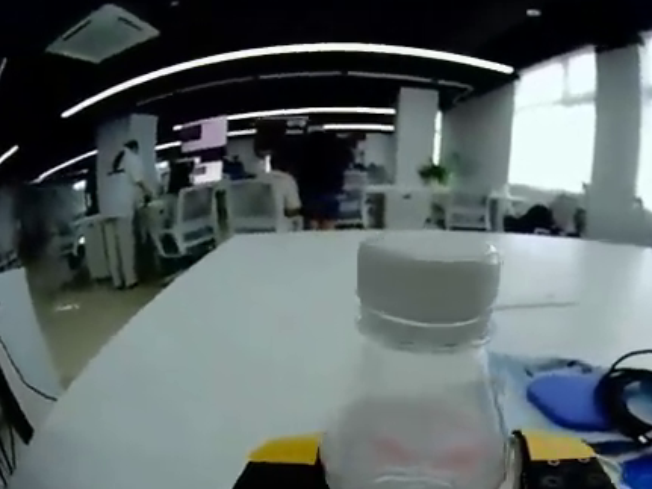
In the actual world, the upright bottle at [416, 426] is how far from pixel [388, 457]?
12 mm.

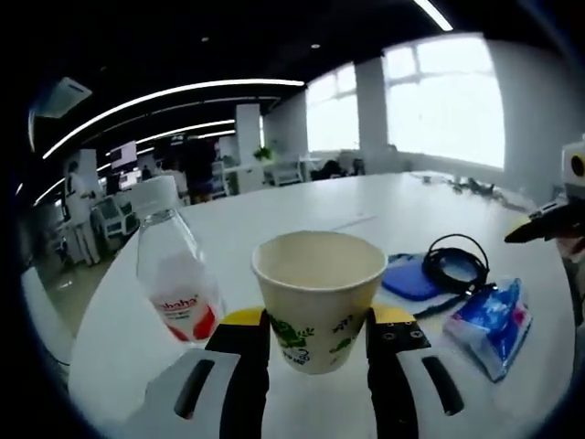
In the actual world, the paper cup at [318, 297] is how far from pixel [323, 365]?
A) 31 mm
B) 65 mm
B) 65 mm

